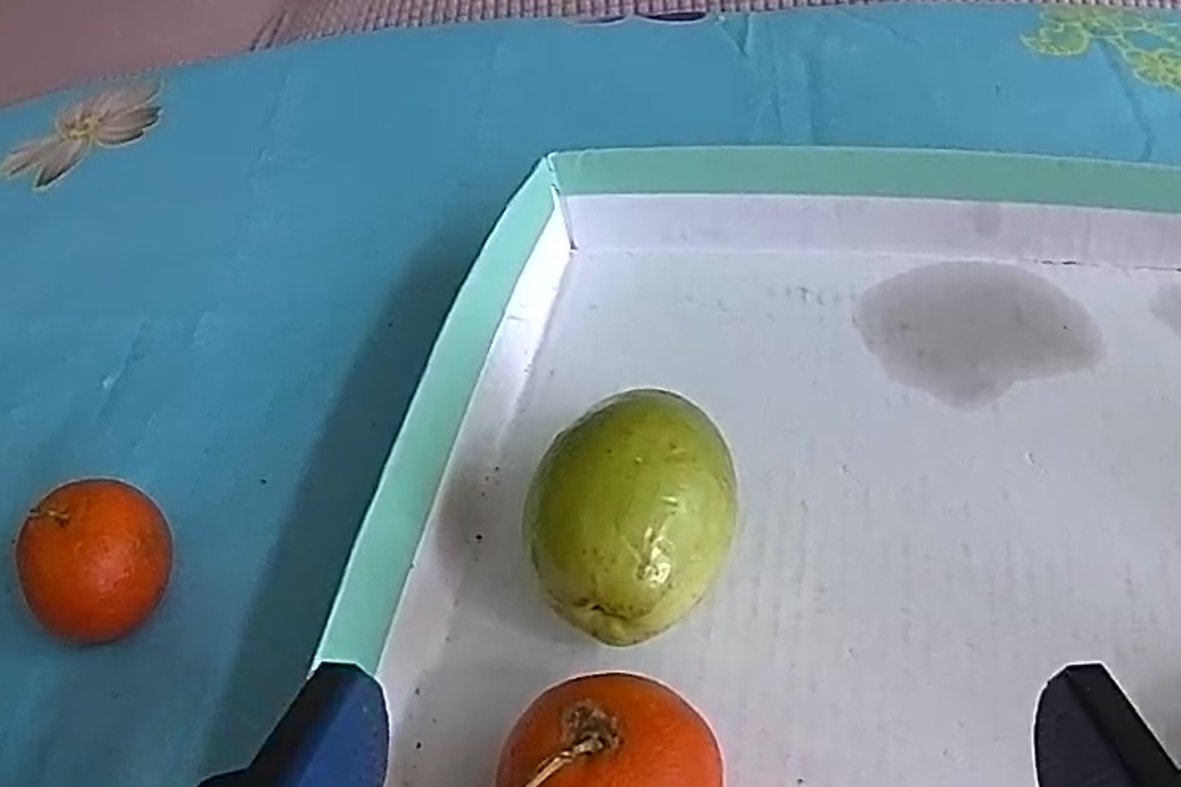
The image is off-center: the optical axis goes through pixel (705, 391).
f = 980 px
Estimate the camera-relative 3D coordinates of the tangerine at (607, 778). Units: millimeters. Axes: x forward, y left, z up.
=> (135, 14, -53)
